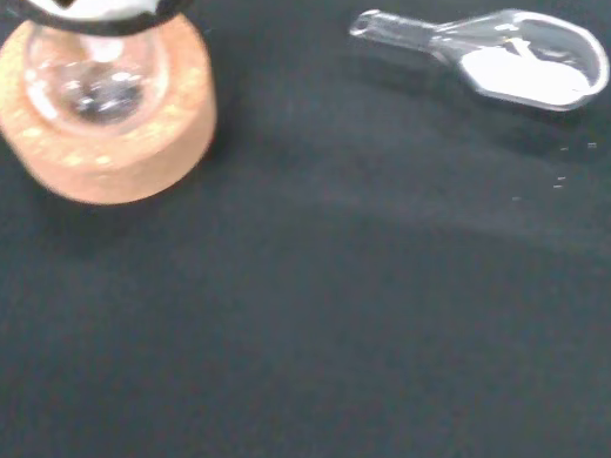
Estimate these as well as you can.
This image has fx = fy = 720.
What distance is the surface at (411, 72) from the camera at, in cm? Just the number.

31.1

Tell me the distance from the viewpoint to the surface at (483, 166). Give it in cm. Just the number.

29.4

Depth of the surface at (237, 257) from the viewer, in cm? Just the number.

27.5

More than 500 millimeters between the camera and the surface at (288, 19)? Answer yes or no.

No.

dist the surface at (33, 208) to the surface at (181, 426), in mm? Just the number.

103

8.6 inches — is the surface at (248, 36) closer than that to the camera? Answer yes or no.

No.

